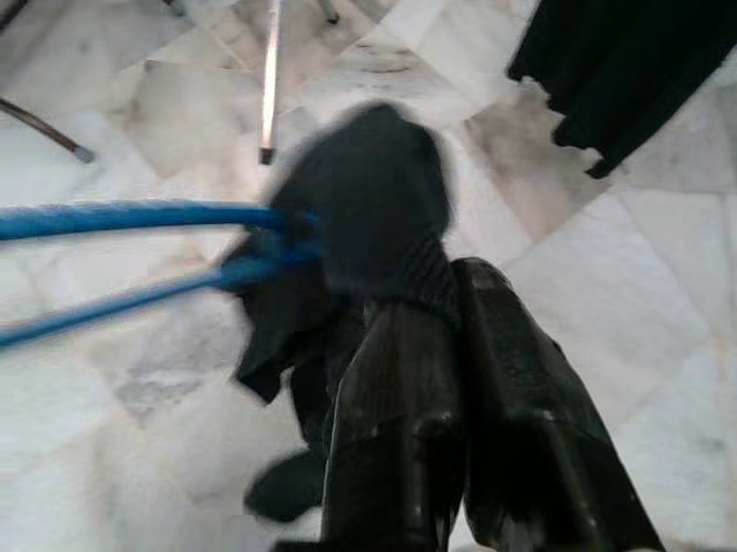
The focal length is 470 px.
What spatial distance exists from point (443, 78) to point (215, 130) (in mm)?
496

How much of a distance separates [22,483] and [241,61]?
85.8 centimetres

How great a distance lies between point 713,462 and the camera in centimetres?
72.8

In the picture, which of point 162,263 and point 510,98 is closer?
point 162,263

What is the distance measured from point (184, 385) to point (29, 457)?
238 mm

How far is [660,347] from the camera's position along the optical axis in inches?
31.43

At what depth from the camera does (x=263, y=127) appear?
36.34 inches

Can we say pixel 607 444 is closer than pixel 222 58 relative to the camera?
Yes

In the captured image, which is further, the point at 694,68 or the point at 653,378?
the point at 653,378

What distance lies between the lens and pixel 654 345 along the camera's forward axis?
31.48 inches

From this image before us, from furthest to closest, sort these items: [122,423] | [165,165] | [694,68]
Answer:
[165,165], [122,423], [694,68]

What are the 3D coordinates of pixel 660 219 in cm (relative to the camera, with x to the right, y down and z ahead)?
(55.8, -9.5, 88.8)

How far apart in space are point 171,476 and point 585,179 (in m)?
0.900

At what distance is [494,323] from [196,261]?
817mm

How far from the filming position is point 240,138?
0.912 meters

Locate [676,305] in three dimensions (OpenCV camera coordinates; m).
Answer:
(0.549, 0.067, 0.827)

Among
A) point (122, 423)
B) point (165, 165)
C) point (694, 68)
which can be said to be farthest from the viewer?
point (165, 165)

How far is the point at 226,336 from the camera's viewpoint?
768 mm

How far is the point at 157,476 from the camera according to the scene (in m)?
0.681

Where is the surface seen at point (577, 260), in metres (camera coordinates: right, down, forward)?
(0.380, -0.014, 0.848)

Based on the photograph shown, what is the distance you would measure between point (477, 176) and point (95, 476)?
81.7 centimetres

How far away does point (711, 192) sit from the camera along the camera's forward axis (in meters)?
0.917

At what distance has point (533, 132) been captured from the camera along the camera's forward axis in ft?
3.134
